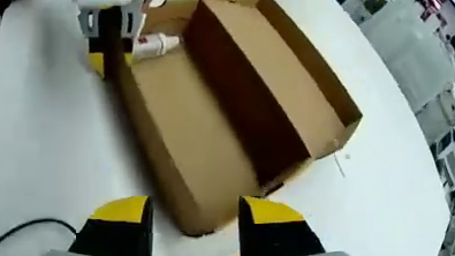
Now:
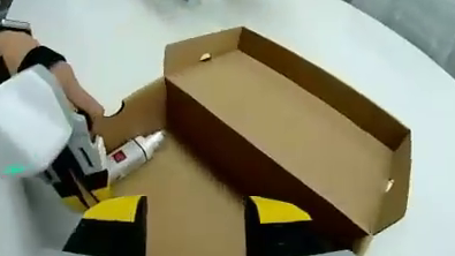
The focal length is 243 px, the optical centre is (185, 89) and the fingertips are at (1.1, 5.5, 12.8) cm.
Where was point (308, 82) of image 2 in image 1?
[299, 49]
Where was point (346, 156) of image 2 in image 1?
[309, 104]
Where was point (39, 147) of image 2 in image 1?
out of view
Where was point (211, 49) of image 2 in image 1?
out of view
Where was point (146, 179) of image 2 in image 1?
[156, 70]
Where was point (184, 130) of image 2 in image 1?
[196, 45]
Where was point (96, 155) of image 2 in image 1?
[137, 24]
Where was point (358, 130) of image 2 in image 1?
[323, 99]
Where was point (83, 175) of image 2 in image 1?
[119, 37]
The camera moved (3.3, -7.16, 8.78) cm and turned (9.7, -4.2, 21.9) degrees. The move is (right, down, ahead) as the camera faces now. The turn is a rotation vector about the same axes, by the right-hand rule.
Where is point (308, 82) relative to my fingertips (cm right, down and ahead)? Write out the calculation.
Same point in image 1: (299, 49)
Lens distortion: too large to triangulate
Depth by eye: about 31.3 cm
Right of the camera: about 17.3 cm
Down from the camera: about -1.0 cm
From the fingertips = (right, down, depth) - fingertips = (17.3, -1.0, 31.3) - (1.1, 5.5, 12.8) = (16.2, -6.5, 18.5) cm
Would closing now pinch that exact spot? no
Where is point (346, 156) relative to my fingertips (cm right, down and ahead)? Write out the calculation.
Same point in image 1: (309, 104)
Lens distortion: too large to triangulate
Depth by eye: about 21.7 cm
Right of the camera: about 17.6 cm
Down from the camera: about 7.3 cm
From the fingertips = (right, down, depth) - fingertips = (17.6, 7.3, 21.7) - (1.1, 5.5, 12.8) = (16.5, 1.8, 8.9) cm
Would closing now pinch that exact spot? no
